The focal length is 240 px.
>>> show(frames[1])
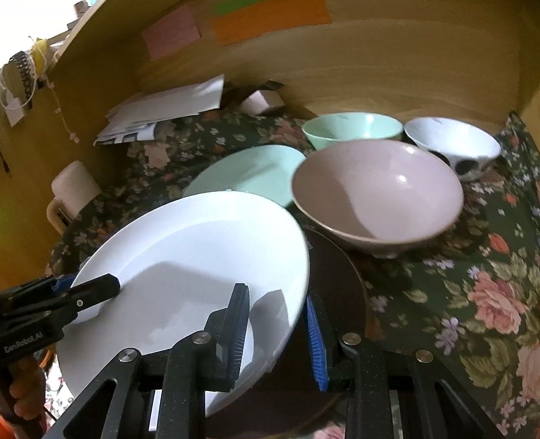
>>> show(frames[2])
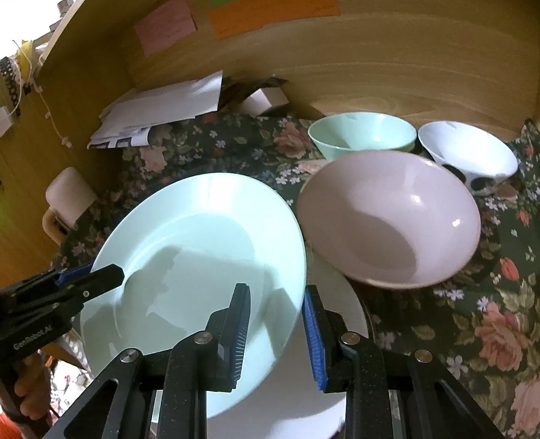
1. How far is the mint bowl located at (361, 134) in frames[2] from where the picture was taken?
Approximately 34.4 centimetres
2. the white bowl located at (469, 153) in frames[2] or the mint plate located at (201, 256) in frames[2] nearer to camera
The mint plate
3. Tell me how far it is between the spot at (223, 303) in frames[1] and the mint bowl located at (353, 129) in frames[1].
Approximately 34.9 centimetres
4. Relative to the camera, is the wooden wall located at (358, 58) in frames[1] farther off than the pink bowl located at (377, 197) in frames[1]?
Yes
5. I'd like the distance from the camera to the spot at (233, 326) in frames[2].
Approximately 8.5 centimetres
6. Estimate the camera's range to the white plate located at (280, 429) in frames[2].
Approximately 11.2 centimetres
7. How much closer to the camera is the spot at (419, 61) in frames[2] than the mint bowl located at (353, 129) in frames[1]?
12.8 centimetres
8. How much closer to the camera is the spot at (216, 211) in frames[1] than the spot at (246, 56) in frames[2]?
15.7 centimetres
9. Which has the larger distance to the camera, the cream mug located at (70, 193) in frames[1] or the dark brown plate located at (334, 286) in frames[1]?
The cream mug
